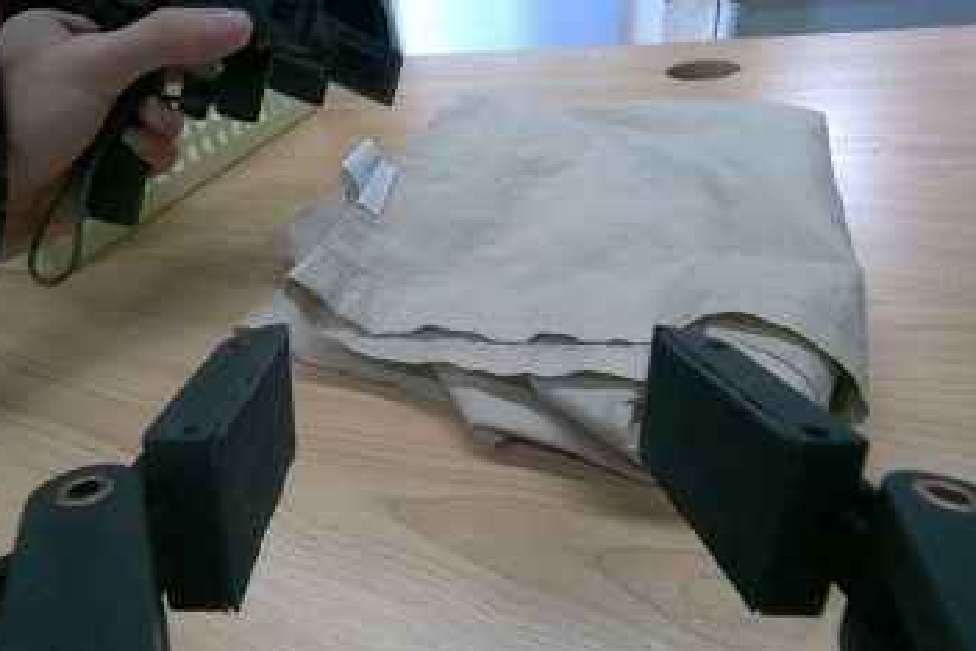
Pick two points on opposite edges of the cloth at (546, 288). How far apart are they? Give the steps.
Real span ≈ 17.6 cm
Edge pixels: (282, 285), (863, 293)
Apparent span = sqrt((863 - 282)^2 + (293 - 285)^2) = 581 px
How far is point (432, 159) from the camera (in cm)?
26.8
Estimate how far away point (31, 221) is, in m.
0.235
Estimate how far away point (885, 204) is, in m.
0.256
